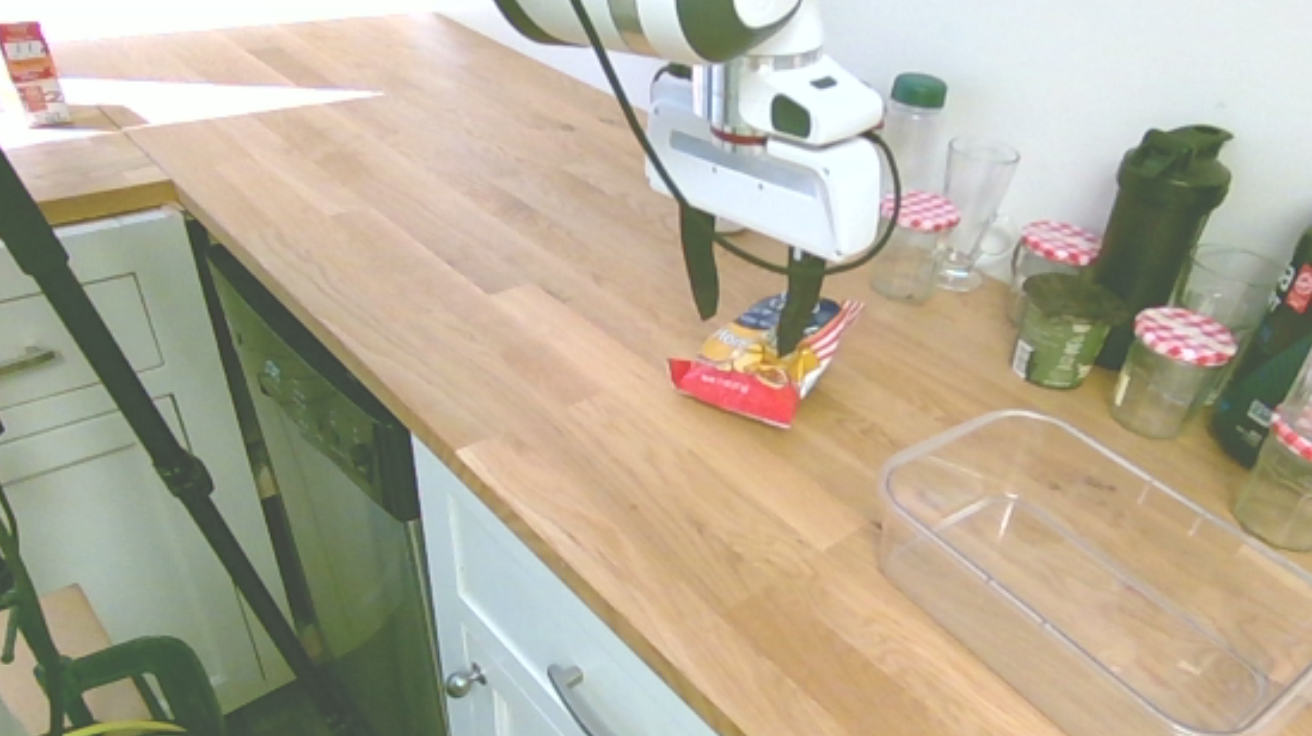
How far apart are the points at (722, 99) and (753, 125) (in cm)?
2.7
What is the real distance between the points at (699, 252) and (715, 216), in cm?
3.0
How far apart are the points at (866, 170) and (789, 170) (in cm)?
5.2
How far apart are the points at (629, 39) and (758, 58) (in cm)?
9.5
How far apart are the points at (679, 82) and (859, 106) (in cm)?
15.6
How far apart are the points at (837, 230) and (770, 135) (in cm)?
7.6
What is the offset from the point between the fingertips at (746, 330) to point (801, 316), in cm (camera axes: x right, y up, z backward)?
4.0, 0.4, 4.8
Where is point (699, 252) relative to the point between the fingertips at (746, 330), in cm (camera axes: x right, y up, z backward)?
-3.8, 5.9, 1.7
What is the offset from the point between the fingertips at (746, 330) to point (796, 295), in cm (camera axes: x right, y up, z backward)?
3.5, 1.6, 7.2
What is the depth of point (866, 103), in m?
0.589
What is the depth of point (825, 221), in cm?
61.1
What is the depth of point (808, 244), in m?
0.632
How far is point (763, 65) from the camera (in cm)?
57.9
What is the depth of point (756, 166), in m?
0.638
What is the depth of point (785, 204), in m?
0.631
